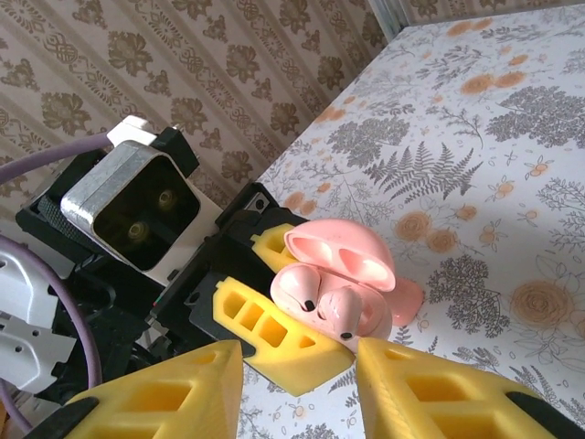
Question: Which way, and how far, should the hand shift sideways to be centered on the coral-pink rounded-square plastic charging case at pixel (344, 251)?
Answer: 0.017 m to the right.

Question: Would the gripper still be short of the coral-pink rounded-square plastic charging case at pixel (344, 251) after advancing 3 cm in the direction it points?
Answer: Yes.

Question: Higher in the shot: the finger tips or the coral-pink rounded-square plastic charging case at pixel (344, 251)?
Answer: The coral-pink rounded-square plastic charging case at pixel (344, 251).

